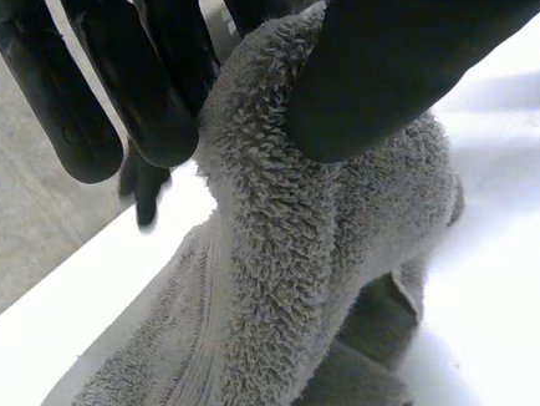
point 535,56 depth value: 0.56 m
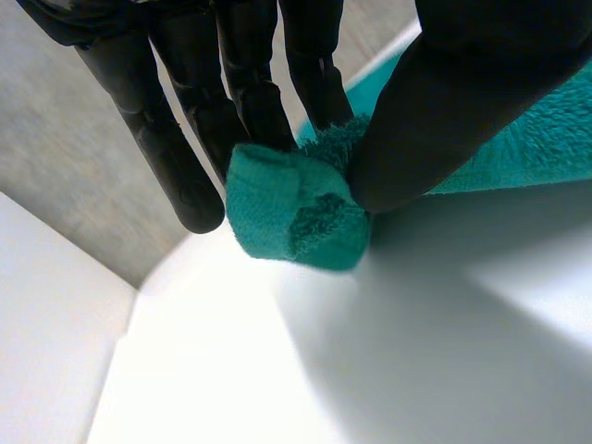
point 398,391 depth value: 0.16 m
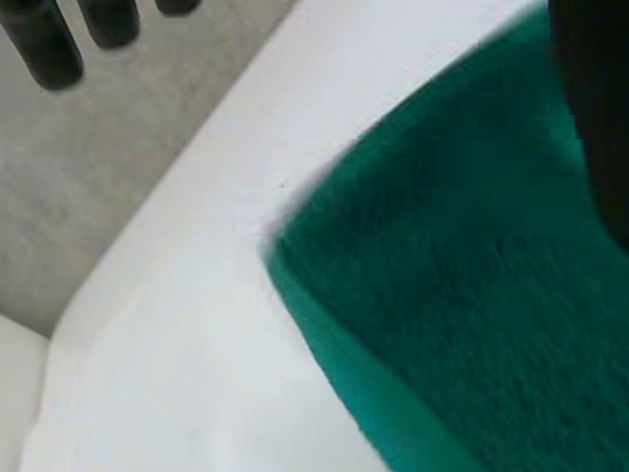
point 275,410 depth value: 0.23 m
